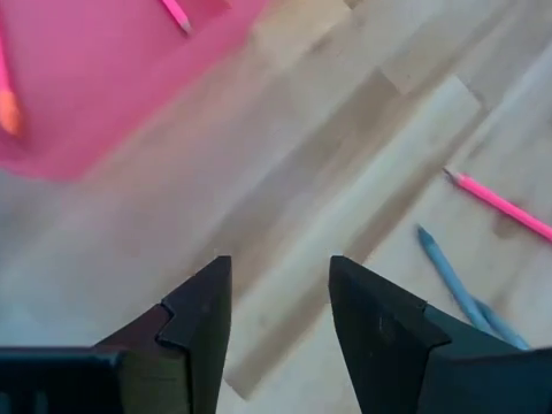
The estimated depth of the spot at pixel (343, 128) from the camera is 26 cm.
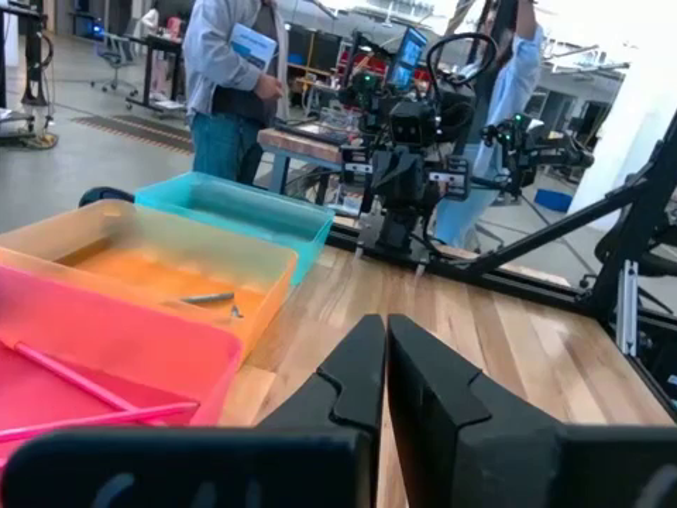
The estimated depth of the spot at pixel (16, 209) from the camera is 259 cm.
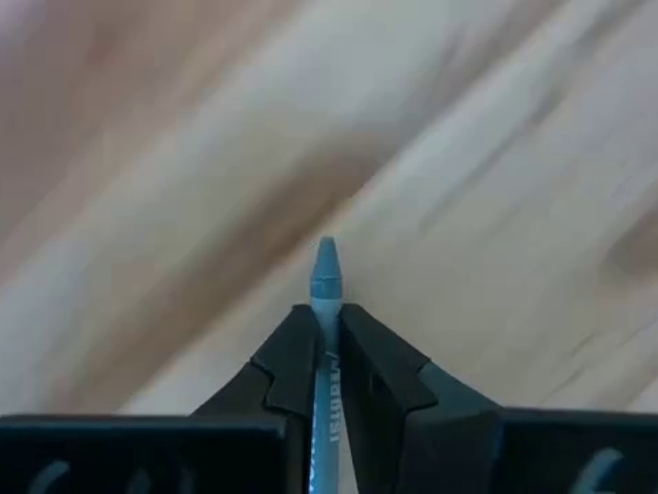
The estimated depth of the spot at pixel (130, 161) from the camera is 11 cm.
